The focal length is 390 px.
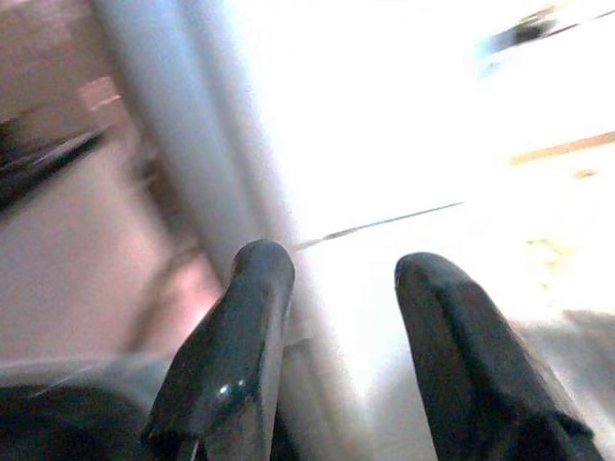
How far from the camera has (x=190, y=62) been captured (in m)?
0.207

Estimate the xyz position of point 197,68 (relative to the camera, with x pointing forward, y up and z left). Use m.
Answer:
(0.209, 0.086, 0.061)

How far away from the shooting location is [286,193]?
25.6 cm

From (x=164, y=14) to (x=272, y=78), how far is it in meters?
0.062

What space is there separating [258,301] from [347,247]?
215 mm

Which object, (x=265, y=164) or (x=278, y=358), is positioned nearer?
(x=278, y=358)

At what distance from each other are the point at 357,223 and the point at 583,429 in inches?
8.72

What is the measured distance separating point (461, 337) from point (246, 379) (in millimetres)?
36

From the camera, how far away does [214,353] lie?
0.062 m

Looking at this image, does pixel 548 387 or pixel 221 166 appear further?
pixel 221 166

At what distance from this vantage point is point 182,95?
22.5cm

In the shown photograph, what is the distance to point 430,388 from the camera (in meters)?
0.077

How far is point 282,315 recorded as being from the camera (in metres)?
0.078

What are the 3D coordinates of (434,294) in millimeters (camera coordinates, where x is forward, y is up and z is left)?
(78, -13, -25)

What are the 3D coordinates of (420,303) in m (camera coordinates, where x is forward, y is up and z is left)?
(0.085, -0.016, -0.024)

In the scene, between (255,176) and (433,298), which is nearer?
(433,298)

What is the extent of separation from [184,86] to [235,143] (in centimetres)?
4.2

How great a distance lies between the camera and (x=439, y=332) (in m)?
0.073

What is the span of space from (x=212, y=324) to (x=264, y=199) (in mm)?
191

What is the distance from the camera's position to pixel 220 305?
7.2 centimetres

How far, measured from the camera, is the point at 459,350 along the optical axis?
64 mm
